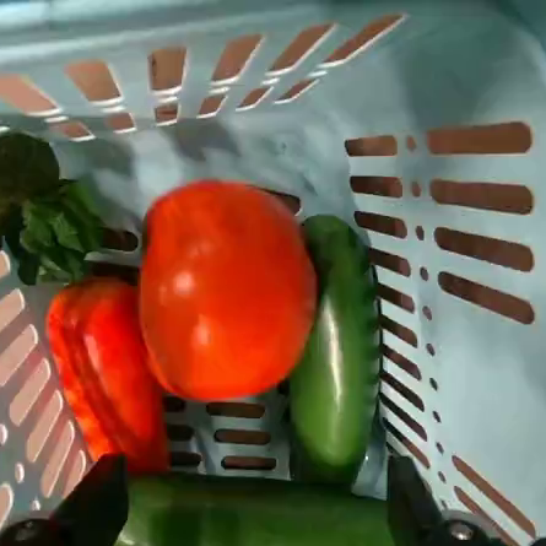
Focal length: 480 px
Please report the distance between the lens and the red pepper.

Approximately 196 mm.

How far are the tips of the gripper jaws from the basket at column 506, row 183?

Approximately 114 mm.

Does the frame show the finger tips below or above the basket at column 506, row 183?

Below.

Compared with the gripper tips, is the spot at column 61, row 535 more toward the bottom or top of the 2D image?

Bottom.

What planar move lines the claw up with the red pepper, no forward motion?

66 mm left, 20 mm up.

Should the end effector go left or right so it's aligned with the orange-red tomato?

Left.

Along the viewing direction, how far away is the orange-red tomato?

Approximately 166 mm.

